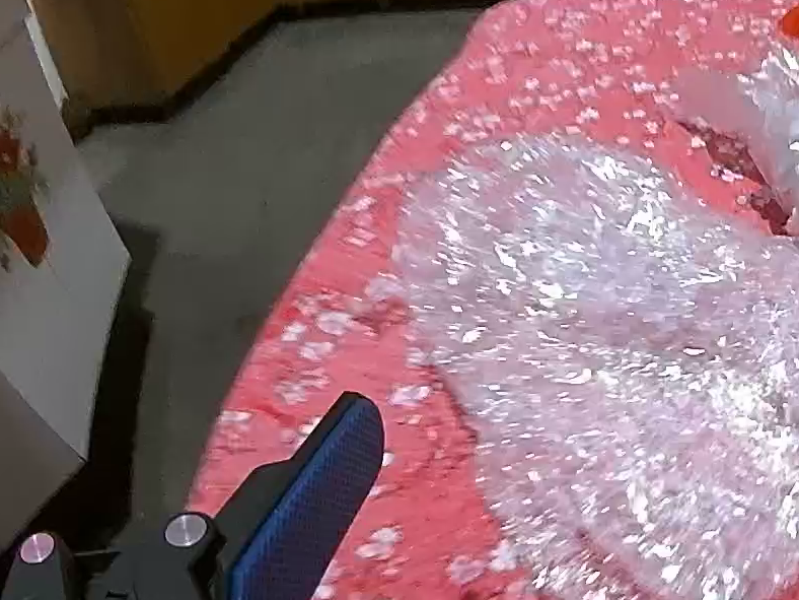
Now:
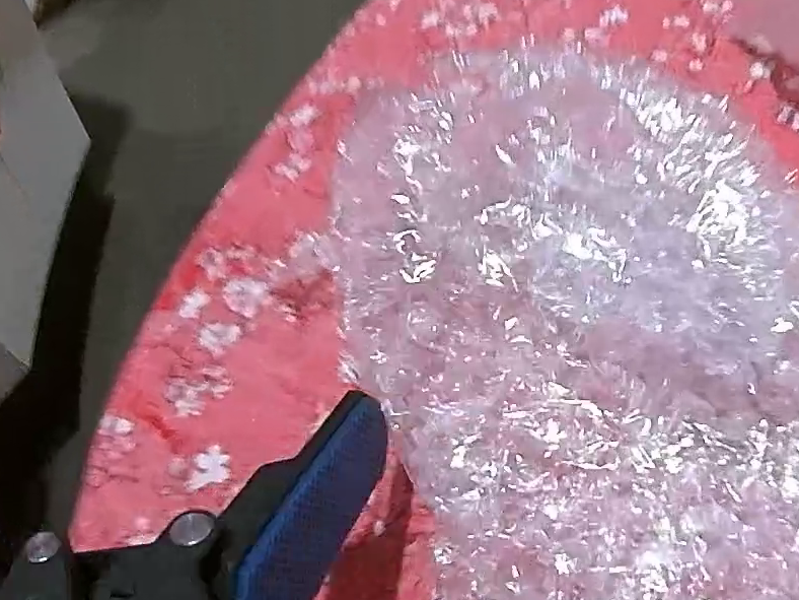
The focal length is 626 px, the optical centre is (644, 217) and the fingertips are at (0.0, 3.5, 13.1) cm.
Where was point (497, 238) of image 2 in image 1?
[513, 262]
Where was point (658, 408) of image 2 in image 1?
[616, 348]
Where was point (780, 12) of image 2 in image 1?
[711, 96]
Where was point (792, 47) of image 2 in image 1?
[719, 121]
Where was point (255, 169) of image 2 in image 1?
[329, 241]
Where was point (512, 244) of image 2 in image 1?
[523, 265]
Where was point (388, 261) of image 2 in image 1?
[440, 284]
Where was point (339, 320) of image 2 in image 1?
[405, 330]
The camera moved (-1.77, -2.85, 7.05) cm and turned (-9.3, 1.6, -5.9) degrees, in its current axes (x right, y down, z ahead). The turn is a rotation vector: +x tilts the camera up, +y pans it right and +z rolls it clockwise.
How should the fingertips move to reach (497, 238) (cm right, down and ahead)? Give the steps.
In image 1: (513, 262)
Lens distortion: small
With the camera's turn undone = (513, 262) rotated by (9.3, -1.6, 5.9) degrees = (495, 146)
Parallax in y = 146 − 238 = -92 px
Pixels from centre = 146 − 217 = -71 px
Depth = (focal length × move down − pixels from centre × move ahead) / parallax = (626 × (-2.85) − (-71) × 7.05) / (-92) = (-1784.1 − (-500.55)) / (-92) = -1283.55 / (-92) = 14.0 cm
Right of the camera = (x − centre x) × depth / focal length = (497 − 644) × 14.0 / 626 = -3.3 cm
Down from the camera = (y − centre y) × depth / focal length = (238 − 217) × 14.0 / 626 = 0.5 cm
Offset = (right, down, depth) − fingertips = (-3.3, 0.5, 14.0) − (0.0, 3.5, 13.1) = (-3.3, -3.0, 0.9) cm
Is that point where the fingertips would close? no
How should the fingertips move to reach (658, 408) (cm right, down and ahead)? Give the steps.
In image 1: (616, 348)
Lens distortion: small
With the camera's turn undone = (616, 348) rotated by (9.3, -1.6, 5.9) degrees = (591, 240)
Parallax in y = 240 − 408 = -168 px
Pixels from centre = 240 − 217 = 23 px
Depth = (focal length × move down − pixels from centre × move ahead) / parallax = (626 × (-2.85) − 23 × 7.05) / (-168) = (-1784.1 − 162.15) / (-168) = -1946.25 / (-168) = 11.6 cm
Right of the camera = (x − centre x) × depth / focal length = (658 − 644) × 11.6 / 626 = 0.3 cm
Down from the camera = (y − centre y) × depth / focal length = (408 − 217) × 11.6 / 626 = 3.5 cm
Offset = (right, down, depth) − fingertips = (0.3, 3.5, 11.6) − (0.0, 3.5, 13.1) = (0.3, 0.0, -1.5) cm
Is that point where the fingertips would close? yes
